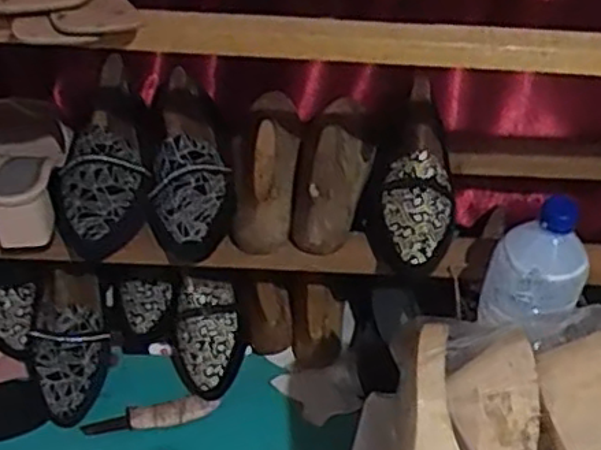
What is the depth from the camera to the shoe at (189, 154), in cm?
77.8
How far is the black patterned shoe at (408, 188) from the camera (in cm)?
79.4
